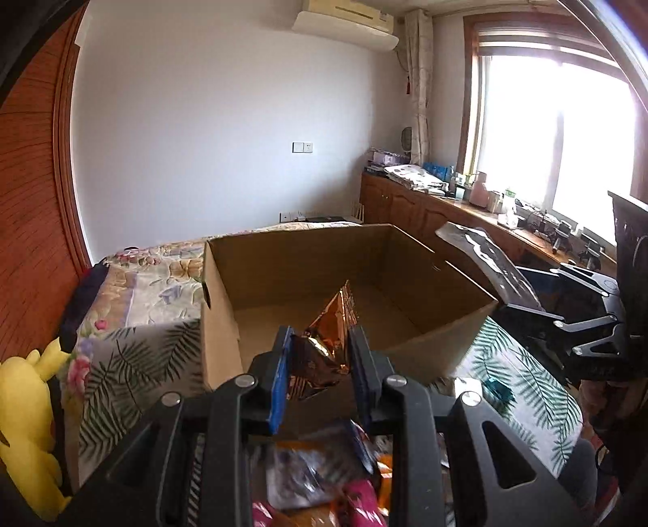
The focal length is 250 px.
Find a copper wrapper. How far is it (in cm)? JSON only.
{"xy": [320, 354], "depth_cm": 10.6}
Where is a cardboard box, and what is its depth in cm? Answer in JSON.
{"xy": [419, 310], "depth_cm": 36.9}
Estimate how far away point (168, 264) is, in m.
0.95
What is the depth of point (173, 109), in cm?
129.0
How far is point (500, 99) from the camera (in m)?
1.18
